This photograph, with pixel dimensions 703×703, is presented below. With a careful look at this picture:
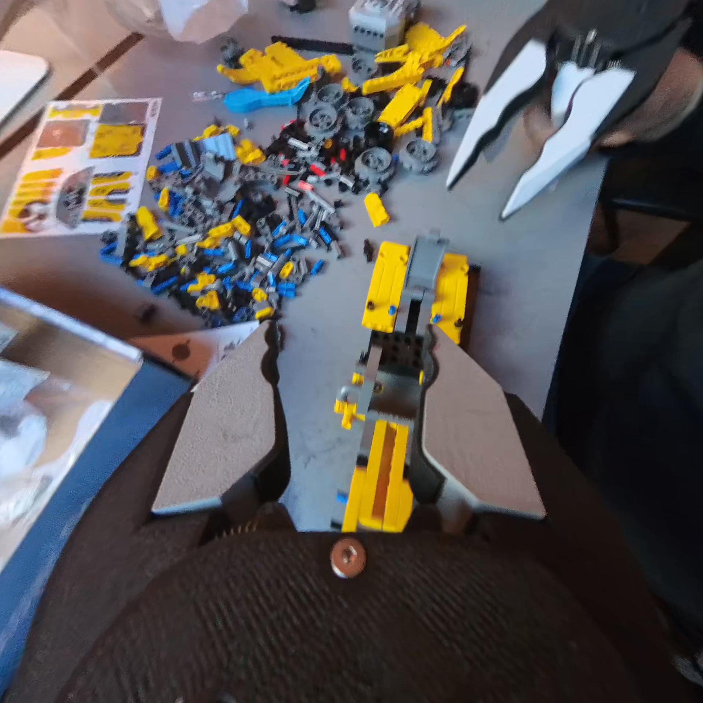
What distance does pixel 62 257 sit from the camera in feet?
0.892

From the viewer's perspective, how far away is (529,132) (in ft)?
0.891

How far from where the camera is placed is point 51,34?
0.383 m

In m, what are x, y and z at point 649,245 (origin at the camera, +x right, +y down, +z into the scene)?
(1.084, -0.384, 1.072)

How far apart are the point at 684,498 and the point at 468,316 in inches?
7.44

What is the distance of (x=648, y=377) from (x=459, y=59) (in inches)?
16.06

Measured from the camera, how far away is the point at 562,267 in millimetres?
268

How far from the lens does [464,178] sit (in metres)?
0.303

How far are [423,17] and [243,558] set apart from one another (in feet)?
1.964

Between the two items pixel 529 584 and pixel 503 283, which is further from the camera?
pixel 503 283

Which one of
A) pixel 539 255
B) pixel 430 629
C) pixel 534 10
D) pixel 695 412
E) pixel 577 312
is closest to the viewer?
pixel 430 629

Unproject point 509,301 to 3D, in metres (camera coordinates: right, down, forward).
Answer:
(0.138, -0.044, 0.258)

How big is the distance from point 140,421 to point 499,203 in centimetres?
35.5

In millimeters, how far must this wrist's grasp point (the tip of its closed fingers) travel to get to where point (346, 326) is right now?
98

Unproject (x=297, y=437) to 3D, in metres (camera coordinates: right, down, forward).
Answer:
(-0.040, 0.065, 0.221)

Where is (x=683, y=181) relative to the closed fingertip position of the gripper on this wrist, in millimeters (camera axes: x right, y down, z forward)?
(386, -183, 191)

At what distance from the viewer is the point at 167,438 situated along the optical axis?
0.075 meters

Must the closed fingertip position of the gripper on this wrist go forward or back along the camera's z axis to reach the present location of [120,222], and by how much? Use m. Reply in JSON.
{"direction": "forward", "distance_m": 0.134}

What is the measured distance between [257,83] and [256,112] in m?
0.051

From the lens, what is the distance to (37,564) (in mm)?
153

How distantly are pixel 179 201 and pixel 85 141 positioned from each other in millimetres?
148

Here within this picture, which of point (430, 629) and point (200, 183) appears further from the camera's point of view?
point (200, 183)

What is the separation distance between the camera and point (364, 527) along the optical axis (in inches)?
7.13

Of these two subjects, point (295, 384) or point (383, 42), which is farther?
point (383, 42)

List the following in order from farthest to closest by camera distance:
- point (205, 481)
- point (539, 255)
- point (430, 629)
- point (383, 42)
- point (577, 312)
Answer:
point (383, 42) > point (577, 312) > point (539, 255) > point (205, 481) > point (430, 629)

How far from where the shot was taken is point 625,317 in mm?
266

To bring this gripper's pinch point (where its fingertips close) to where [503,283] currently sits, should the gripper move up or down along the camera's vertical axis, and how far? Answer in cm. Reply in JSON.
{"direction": "up", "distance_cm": 4.5}
